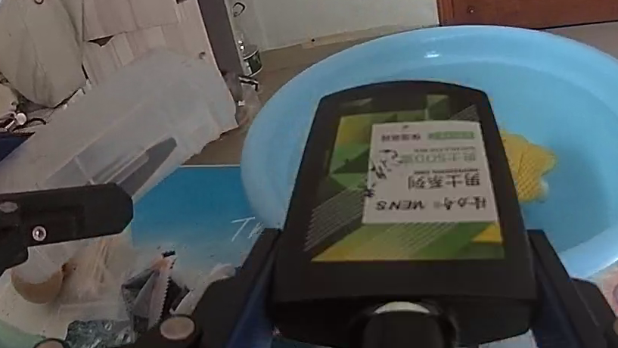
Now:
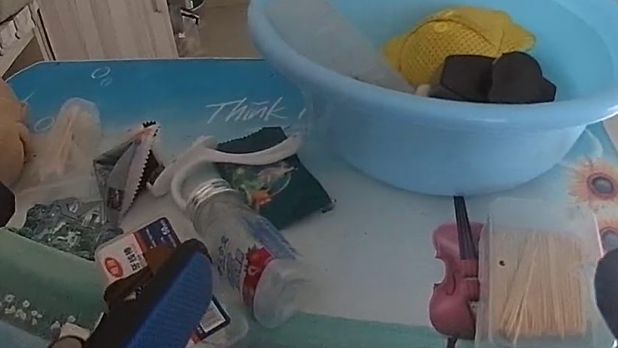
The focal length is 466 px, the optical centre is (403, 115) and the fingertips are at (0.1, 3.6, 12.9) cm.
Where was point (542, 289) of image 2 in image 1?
out of view
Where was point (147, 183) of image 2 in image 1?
[169, 309]
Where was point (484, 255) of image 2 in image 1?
out of view
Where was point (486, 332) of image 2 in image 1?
out of view
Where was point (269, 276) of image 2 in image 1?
out of view
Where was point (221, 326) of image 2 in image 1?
out of view
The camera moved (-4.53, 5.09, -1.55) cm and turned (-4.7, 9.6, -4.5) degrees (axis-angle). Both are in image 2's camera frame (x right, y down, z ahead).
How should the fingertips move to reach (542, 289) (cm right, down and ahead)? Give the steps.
In image 1: out of view, so can't triangulate
Depth by eye ≈ 21.5 cm
Right of the camera ≈ 7.0 cm
Down from the camera ≈ 8.8 cm
From the fingertips = (right, down, depth) − fingertips = (7.0, 8.8, 21.5) − (0.1, 3.6, 12.9) = (6.9, 5.2, 8.6) cm
If I closed now, would that point be between the fingertips? no
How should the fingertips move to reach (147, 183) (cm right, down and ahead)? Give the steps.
In image 1: (169, 309)
Lens distortion: too large to triangulate
Depth by eye ≈ 25.4 cm
Right of the camera ≈ -15.8 cm
Down from the camera ≈ 4.2 cm
From the fingertips = (right, down, depth) − fingertips = (-15.8, 4.2, 25.4) − (0.1, 3.6, 12.9) = (-15.9, 0.6, 12.5) cm
If I closed now, would that point be between the fingertips? no
